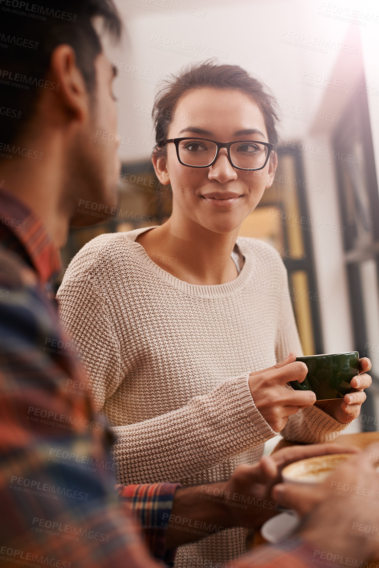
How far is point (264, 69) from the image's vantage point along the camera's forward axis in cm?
191

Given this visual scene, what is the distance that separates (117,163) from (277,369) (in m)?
0.34

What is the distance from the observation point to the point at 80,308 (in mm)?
666

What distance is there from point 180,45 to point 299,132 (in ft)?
7.15

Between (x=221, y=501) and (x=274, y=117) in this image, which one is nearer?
(x=221, y=501)

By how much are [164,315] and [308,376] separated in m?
0.26

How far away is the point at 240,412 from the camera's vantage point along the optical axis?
57cm

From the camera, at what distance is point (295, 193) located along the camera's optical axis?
365 cm

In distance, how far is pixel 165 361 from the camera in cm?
70

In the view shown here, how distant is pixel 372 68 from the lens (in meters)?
1.22

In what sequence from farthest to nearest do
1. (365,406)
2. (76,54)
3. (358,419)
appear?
(365,406)
(358,419)
(76,54)

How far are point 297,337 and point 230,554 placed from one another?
44 cm

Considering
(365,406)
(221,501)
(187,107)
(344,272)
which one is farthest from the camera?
(344,272)

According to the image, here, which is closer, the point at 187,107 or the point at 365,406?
the point at 187,107

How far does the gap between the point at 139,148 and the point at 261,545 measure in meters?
0.86

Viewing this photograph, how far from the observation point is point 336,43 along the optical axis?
1742 millimetres

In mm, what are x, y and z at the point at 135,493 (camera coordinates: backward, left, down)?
(-512, 65, 256)

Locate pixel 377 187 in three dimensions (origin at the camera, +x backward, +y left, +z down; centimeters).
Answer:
(-155, -70, -36)

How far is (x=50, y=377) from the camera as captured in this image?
272 millimetres

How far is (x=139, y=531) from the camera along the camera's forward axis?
0.47 metres

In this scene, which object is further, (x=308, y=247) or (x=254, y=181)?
(x=308, y=247)

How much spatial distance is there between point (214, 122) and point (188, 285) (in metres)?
0.28

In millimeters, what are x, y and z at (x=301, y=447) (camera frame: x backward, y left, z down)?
(-563, -151, 220)
